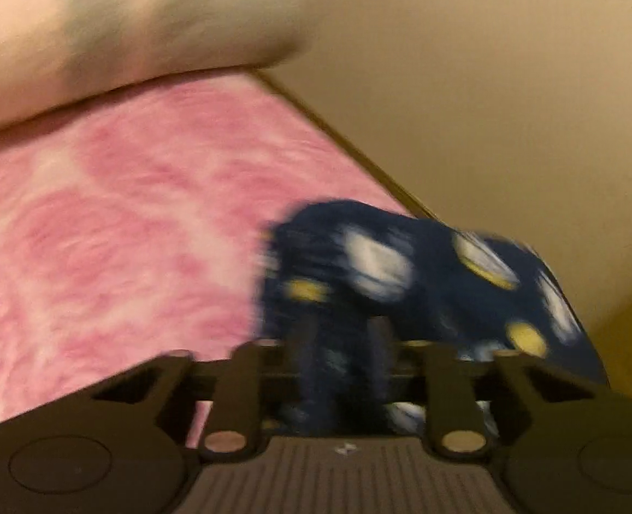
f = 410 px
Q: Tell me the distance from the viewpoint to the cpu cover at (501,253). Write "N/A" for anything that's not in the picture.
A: N/A
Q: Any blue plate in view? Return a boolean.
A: False
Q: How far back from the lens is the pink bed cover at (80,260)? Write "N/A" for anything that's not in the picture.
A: 9.4 inches.
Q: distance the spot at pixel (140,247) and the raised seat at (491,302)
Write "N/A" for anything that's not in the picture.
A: N/A
